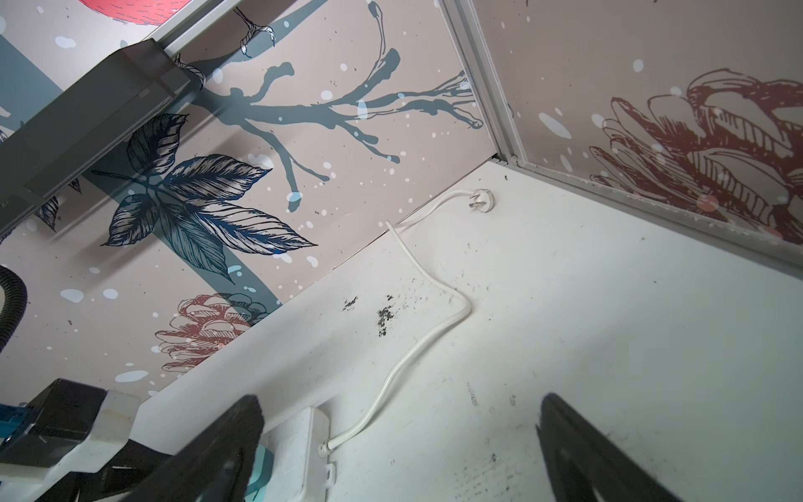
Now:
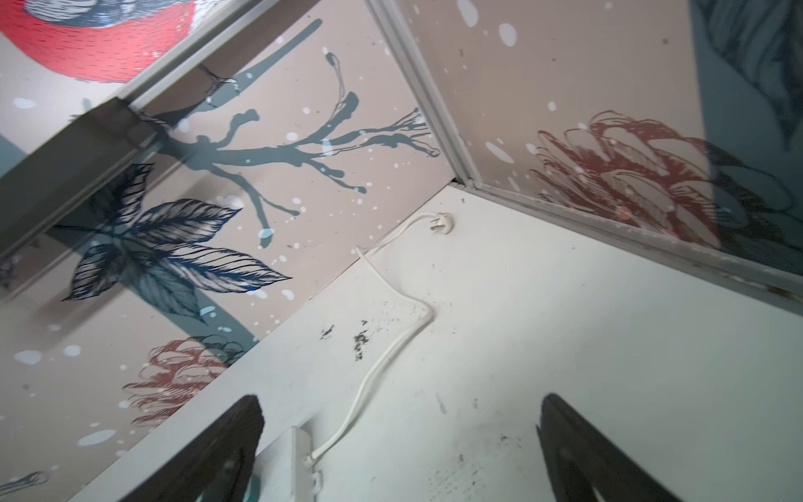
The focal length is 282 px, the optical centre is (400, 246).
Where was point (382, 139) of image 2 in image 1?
[421, 105]
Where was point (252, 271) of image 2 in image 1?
[279, 234]
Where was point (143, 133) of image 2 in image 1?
[178, 79]
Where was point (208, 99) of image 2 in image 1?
[243, 49]
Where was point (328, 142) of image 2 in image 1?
[363, 104]
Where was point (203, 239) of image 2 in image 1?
[233, 198]
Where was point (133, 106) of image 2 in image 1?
[168, 50]
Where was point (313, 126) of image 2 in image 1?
[349, 85]
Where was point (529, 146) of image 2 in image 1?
[596, 118]
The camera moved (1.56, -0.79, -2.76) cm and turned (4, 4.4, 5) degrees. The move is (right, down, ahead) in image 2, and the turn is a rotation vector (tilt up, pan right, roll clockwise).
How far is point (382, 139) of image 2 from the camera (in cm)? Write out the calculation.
In image 1: (421, 105)
Lens distortion: small, but non-square pixels can throw off triangulation
Depth by eye ≈ 57.1 cm
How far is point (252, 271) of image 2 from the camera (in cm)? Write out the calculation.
In image 1: (279, 234)
Lens distortion: small
With the camera's turn undone = (279, 234) rotated by (-4, -4.4, -5) degrees = (253, 266)
Parallax in y = 266 - 271 = -5 px, too small to triangulate
Depth by eye ≈ 58.3 cm
